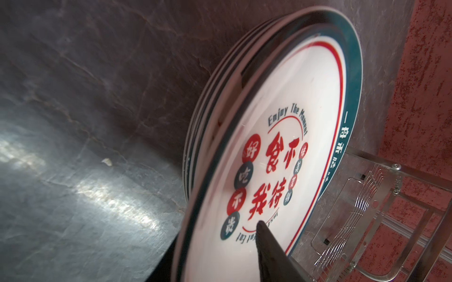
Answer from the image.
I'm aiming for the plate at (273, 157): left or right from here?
Easy: right.

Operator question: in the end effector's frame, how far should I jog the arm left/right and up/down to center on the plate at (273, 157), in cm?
It's 3.8 centimeters right and 2.1 centimeters up.

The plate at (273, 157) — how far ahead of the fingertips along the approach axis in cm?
Approx. 4.2 centimeters.

